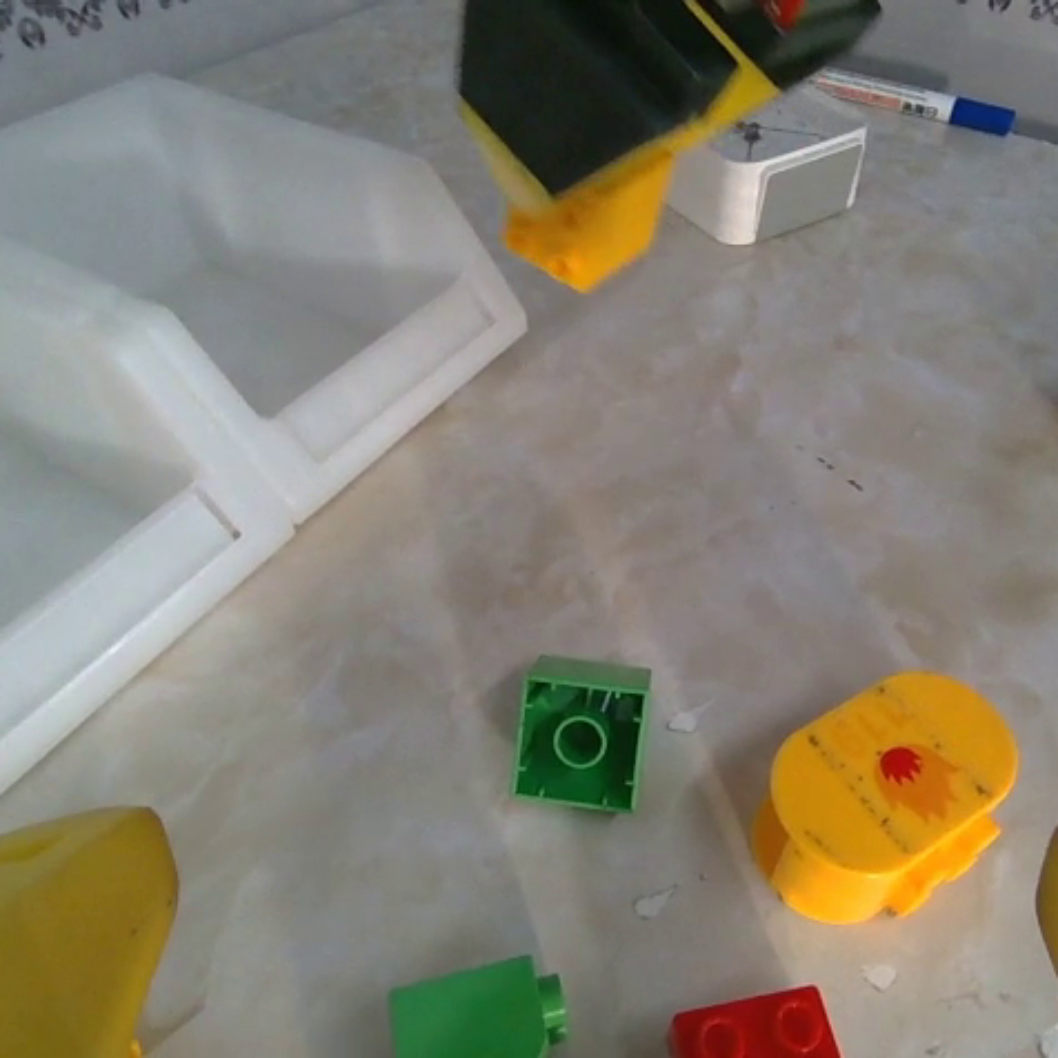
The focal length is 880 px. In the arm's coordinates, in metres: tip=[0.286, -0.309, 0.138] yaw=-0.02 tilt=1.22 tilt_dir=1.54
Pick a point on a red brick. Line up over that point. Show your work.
Red brick: at (759, 1034)
Where the gripper would land: below the picture
Gap right in the picture ≈ 0.035 m
Gap up in the picture ≈ 0.010 m
Picture right, in the arm's axes = (cos(yaw), sin(yaw)) = (cos(-0.02), sin(-0.02)) = (1.000, -0.020)
Picture up, in the arm's axes = (-sin(yaw), cos(yaw)) = (0.020, 1.000)
Move = gap right × picture right + gap up × picture up = 0.035 × (1.000, -0.020) + 0.010 × (0.020, 1.000) = (0.035, 0.009) m
Goal = tip + move = (0.286, -0.309) + (0.035, 0.009) = (0.321, -0.300) m
Length of the move = √(0.035² + 0.009²) = 0.036 m
Lined up already (within 0.02 m)? 0.036 ≥ 0.02, so no
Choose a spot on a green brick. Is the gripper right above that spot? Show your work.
Green brick: at (583, 732)
Where the gripper would land: below the picture
Gap right in the picture ≈ -0.002 m
Gap up in the picture ≈ 0.079 m
Picture right, in the arm's axes = (cos(yaw), sin(yaw)) = (cos(-0.02), sin(-0.02)) = (1.000, -0.020)
Picture up, in the arm's axes = (-sin(yaw), cos(yaw)) = (0.020, 1.000)
Move = gap right × picture right + gap up × picture up = -0.002 × (1.000, -0.020) + 0.079 × (0.020, 1.000) = (0.000, 0.079) m
Goal = tip + move = (0.286, -0.309) + (0.000, 0.079) = (0.286, -0.230) m
Length of the move = √(0.000² + 0.079²) = 0.079 m
Lined up (within 0.02 m)? 0.079 ≥ 0.02, so no
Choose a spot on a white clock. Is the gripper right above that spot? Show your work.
White clock: at (770, 178)
Where the gripper would land: below the picture
Gap right in the picture ≈ 0.075 m
Gap up in the picture ≈ 0.348 m
Picture right, in the arm's axes = (cos(yaw), sin(yaw)) = (cos(-0.02), sin(-0.02)) = (1.000, -0.020)
Picture up, in the arm's axes = (-sin(yaw), cos(yaw)) = (0.020, 1.000)
Move = gap right × picture right + gap up × picture up = 0.075 × (1.000, -0.020) + 0.348 × (0.020, 1.000) = (0.082, 0.346) m
Goal = tip + move = (0.286, -0.309) + (0.082, 0.346) = (0.368, 0.037) m
Length of the move = √(0.082² + 0.346²) = 0.356 m
Lined up (within 0.02 m)? 0.356 ≥ 0.02, so no
